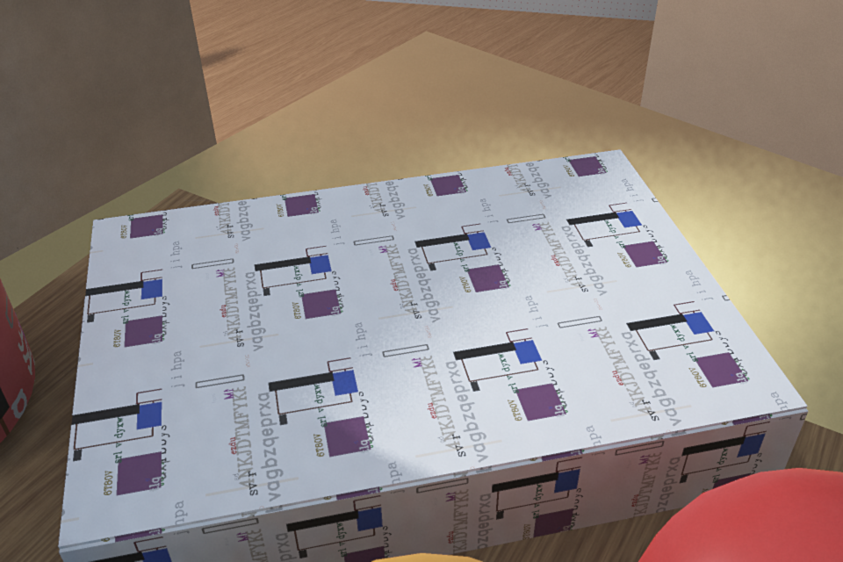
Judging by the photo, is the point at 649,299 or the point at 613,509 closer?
the point at 613,509

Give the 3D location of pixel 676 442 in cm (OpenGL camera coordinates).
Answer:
(6.7, -4.2, -23.0)

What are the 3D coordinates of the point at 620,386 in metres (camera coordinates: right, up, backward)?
(0.054, -0.029, -0.240)

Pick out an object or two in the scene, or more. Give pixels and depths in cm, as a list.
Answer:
- book (407, 371): 24.6 cm

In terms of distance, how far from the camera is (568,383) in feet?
0.793

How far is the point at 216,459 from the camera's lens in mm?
223

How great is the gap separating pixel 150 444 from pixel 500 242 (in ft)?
0.415

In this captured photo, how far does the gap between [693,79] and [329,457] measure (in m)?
1.793

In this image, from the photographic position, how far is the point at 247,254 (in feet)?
0.939

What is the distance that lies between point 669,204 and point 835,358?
9.7 centimetres

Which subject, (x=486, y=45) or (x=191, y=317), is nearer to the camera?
(x=191, y=317)

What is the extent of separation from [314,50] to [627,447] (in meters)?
2.406

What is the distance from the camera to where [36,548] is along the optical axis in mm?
244

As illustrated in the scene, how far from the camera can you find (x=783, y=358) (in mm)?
297

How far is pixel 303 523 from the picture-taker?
21.8cm

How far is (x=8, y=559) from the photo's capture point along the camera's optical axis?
0.793ft

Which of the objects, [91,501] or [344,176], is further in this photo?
[344,176]

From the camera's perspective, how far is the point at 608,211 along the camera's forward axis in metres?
0.302
